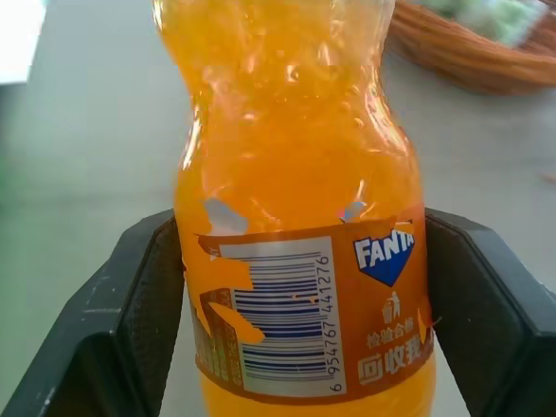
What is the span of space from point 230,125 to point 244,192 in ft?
0.052

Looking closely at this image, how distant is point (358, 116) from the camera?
79 mm

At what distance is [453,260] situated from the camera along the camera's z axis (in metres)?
0.079

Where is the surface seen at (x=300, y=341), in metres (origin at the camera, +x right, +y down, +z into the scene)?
(0.004, 0.026, 0.072)

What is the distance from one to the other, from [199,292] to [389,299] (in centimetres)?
3.8

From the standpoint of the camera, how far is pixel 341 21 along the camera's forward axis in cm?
7.8

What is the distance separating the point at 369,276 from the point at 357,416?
2.9 centimetres

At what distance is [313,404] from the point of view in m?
0.073

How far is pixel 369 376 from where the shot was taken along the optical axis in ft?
0.243

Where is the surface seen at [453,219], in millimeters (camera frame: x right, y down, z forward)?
(40, 2, 85)

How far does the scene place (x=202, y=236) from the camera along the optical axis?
7.5 centimetres

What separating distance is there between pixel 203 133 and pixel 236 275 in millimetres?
32

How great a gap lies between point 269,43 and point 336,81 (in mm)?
16

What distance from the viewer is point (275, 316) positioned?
7.2 centimetres

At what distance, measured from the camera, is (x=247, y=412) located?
77 millimetres

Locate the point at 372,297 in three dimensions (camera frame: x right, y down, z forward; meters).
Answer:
(0.018, 0.017, 0.072)

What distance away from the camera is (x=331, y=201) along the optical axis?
0.072m
